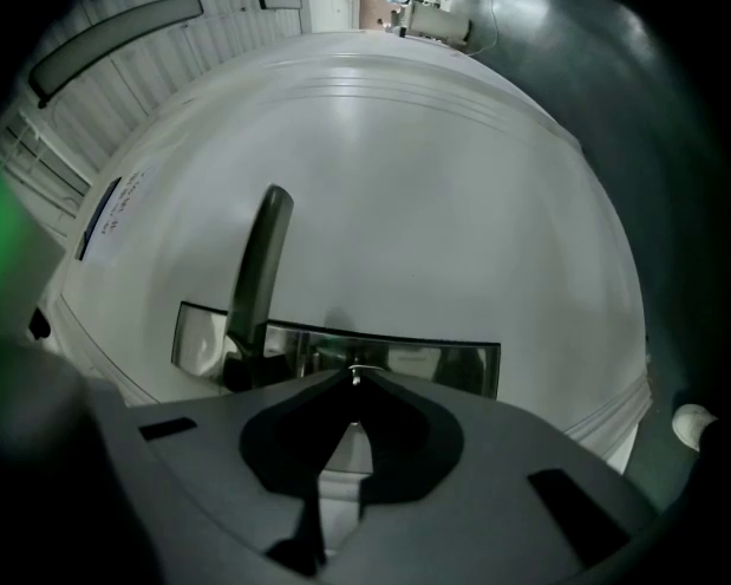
shiny lock plate pixel = (437, 362)
direct distance the spot at pixel (230, 344)–the spot at pixel (317, 261) (centimeters) = 10.6
the spot at pixel (406, 219) depth estimate (centimeters) = 18.2
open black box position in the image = Not visible
handle position in the image = (260, 271)
